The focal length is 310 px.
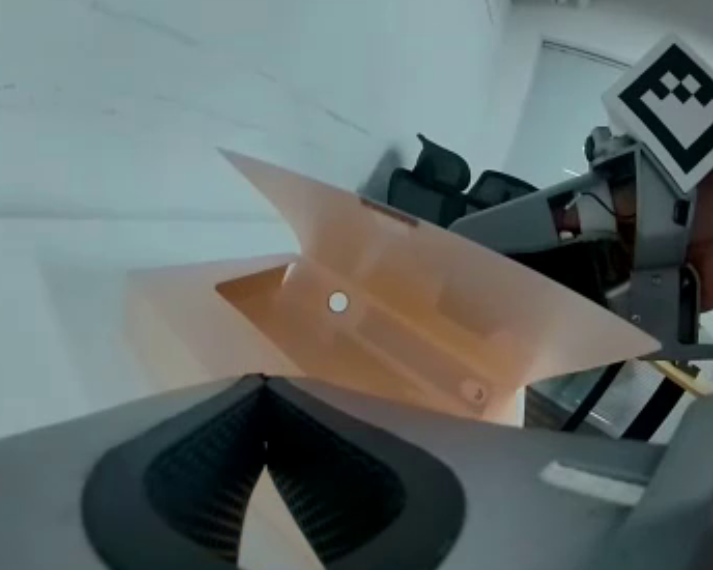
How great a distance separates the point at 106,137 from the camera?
0.32 meters

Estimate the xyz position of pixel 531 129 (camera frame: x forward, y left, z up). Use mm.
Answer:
(2074, -1330, 1052)

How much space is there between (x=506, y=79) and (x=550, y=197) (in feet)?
8.51

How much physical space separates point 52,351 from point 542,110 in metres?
2.77

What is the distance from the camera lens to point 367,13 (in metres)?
0.65

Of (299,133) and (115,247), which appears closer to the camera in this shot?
(115,247)

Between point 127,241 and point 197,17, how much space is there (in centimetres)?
37.5

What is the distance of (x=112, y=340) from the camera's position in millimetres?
233

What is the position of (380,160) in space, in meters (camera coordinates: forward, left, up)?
(1.104, -0.101, 0.448)

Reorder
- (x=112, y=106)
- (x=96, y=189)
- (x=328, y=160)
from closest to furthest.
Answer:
(x=112, y=106) → (x=96, y=189) → (x=328, y=160)

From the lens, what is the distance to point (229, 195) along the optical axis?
1.930 ft

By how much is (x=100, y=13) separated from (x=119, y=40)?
4.6 centimetres

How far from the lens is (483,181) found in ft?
4.46

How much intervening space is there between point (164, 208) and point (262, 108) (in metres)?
0.28

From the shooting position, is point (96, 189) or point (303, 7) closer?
point (96, 189)

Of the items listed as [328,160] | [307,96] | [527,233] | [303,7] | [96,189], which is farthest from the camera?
[328,160]

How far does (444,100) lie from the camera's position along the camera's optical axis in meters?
1.40

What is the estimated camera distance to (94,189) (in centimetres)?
34.1

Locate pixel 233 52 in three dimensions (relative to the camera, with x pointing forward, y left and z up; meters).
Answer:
(0.417, 0.195, 0.403)

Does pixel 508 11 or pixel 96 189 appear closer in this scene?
pixel 96 189

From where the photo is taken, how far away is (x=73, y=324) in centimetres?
21.5

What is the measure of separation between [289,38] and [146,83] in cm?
32.5

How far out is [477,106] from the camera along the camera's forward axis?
2.02 meters
